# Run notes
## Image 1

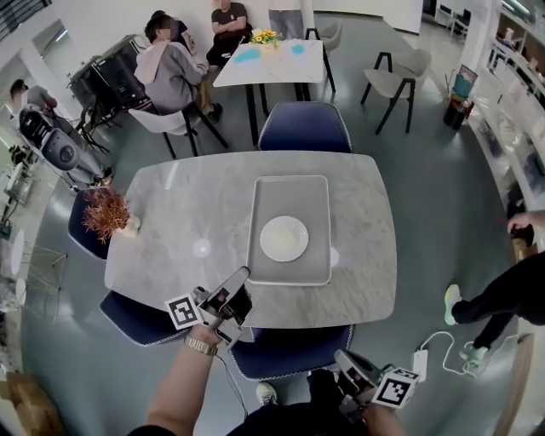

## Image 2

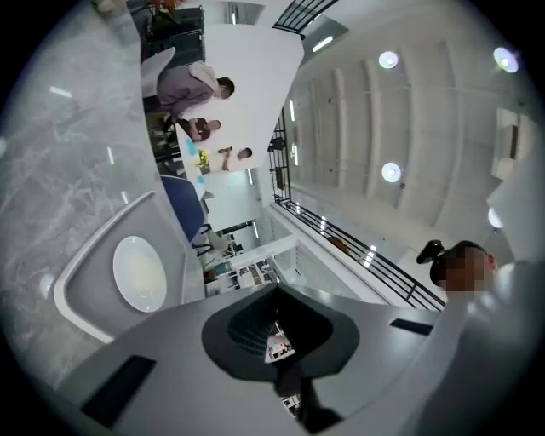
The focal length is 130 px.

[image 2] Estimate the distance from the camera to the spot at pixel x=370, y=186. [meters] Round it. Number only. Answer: 4.2
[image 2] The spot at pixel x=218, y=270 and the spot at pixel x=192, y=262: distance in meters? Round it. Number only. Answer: 2.0
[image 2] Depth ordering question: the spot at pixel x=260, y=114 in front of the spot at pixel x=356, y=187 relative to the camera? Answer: yep
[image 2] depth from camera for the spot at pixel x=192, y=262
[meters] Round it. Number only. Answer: 0.5
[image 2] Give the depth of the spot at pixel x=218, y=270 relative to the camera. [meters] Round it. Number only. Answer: 2.3
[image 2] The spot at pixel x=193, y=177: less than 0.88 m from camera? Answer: nope
